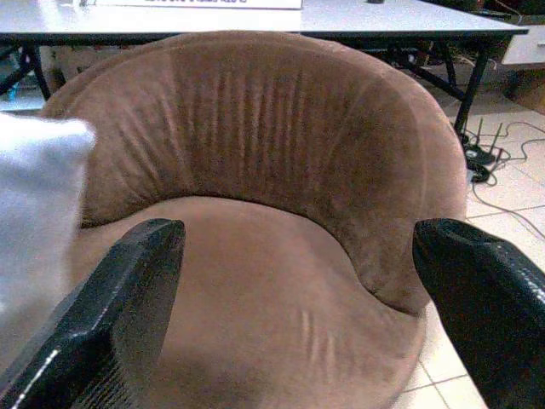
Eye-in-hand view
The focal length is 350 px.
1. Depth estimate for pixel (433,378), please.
Approximately 88.6 centimeters.
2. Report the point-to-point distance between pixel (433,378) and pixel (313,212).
Close to 54.3 centimeters.
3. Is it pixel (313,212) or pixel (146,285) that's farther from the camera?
The farther one is pixel (313,212).
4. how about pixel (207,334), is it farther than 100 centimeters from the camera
No
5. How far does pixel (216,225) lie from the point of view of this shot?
Looks like 76.1 centimeters.
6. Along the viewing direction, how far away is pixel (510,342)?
Estimated at 6.7 centimeters.
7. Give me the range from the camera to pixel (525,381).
Roughly 6.6 centimeters.
